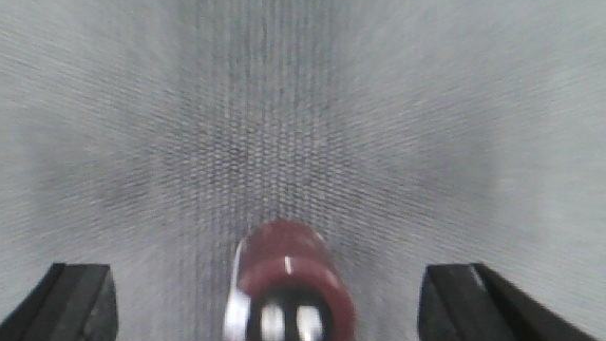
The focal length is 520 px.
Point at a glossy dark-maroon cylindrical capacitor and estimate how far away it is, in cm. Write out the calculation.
Pixel: (290, 313)
Edge pixels: (226, 337), (341, 282)
Size in pixels = √((341 - 226)² + (337 - 282)²) = 127 px
Real size ≈ 3.1 cm
Distance from the camera = focal length × real size / size in pixels = 520 × 3.1 / 127 = 12.7 cm
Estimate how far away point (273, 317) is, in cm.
12.1
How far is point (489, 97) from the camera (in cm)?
16.1
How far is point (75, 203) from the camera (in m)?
0.161
